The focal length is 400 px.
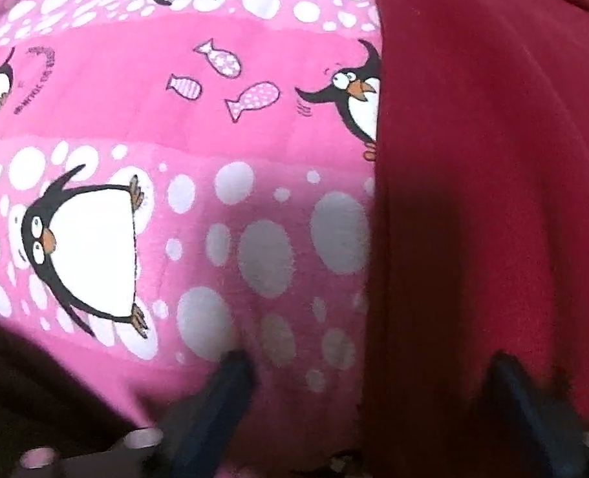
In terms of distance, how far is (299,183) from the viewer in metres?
0.125

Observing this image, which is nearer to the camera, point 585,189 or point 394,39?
point 585,189

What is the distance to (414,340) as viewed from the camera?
0.342 ft

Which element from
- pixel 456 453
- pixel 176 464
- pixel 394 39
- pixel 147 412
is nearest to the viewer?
pixel 176 464

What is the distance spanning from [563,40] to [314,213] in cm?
18.4

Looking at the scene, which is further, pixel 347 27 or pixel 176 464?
pixel 347 27

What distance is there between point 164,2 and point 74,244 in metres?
0.125

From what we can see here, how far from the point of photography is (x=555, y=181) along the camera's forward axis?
105mm

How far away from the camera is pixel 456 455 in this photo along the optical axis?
92 mm

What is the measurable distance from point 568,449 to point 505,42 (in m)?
0.145

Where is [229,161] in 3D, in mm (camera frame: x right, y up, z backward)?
(-22, 25, -128)

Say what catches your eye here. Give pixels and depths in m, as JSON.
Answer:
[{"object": "pink penguin blanket", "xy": [116, 118], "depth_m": 0.131}, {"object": "dark red garment", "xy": [569, 202], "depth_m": 0.101}]

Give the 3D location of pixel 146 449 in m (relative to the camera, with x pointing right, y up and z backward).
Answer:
(-0.033, -0.042, -0.071)

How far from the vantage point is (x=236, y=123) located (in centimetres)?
13.4

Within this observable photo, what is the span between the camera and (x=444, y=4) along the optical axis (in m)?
0.149

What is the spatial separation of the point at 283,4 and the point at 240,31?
0.096ft

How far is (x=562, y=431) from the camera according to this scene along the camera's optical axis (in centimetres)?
6.2

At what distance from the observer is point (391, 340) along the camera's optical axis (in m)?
0.107
